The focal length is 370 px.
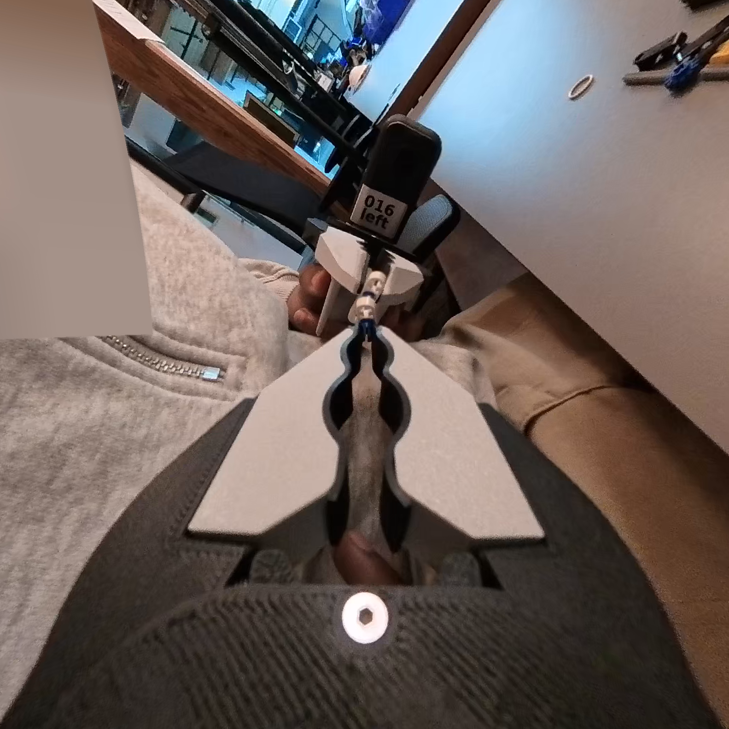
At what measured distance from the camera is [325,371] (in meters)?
0.11

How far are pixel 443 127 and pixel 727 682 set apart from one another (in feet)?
1.75

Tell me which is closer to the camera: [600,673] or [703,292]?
[600,673]

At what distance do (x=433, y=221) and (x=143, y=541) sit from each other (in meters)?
0.36

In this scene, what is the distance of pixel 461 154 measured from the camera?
0.38 meters

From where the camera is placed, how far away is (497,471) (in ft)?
0.25

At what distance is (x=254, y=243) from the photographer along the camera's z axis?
409.7 cm

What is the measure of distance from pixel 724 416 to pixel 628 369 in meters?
0.07

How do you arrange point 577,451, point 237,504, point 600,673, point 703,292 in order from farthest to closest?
point 577,451 > point 703,292 > point 237,504 > point 600,673

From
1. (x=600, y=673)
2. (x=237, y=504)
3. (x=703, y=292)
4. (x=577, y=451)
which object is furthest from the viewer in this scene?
(x=577, y=451)

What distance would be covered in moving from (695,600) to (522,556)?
0.11m

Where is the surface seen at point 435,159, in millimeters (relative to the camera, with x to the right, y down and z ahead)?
(51, -148, 265)

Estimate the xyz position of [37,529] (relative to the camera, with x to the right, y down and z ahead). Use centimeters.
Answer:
(-12.0, 6.1, 13.8)

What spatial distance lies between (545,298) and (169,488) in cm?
25.0

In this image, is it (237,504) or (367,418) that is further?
(367,418)

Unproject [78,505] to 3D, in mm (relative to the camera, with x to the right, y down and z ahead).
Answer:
(-113, 56, 148)

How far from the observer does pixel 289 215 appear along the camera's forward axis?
1.05 m

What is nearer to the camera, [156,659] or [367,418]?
[156,659]

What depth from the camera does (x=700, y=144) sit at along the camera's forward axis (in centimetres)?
16.0

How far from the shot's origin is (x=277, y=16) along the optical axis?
15.008 ft

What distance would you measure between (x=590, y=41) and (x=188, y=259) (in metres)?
0.34

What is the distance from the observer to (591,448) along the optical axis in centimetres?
15.9

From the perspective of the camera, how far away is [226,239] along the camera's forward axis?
4.00m
